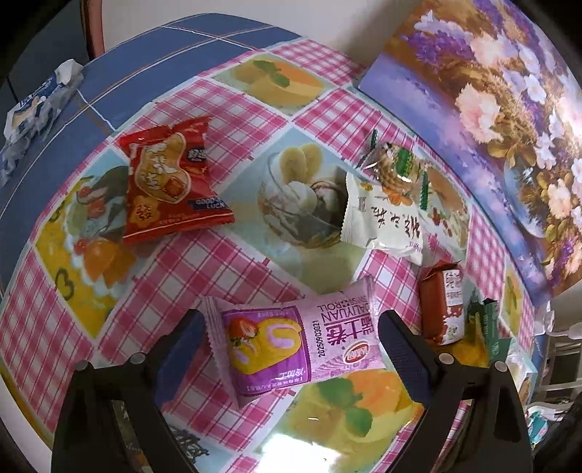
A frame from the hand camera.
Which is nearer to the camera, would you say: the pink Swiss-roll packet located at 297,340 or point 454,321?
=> the pink Swiss-roll packet located at 297,340
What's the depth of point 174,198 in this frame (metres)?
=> approximately 0.115 metres
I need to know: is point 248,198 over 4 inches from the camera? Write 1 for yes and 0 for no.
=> 1
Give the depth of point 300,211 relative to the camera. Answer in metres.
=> approximately 0.162 metres
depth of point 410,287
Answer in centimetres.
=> approximately 16.9 centimetres
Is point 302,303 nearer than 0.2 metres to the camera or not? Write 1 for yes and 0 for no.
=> 1
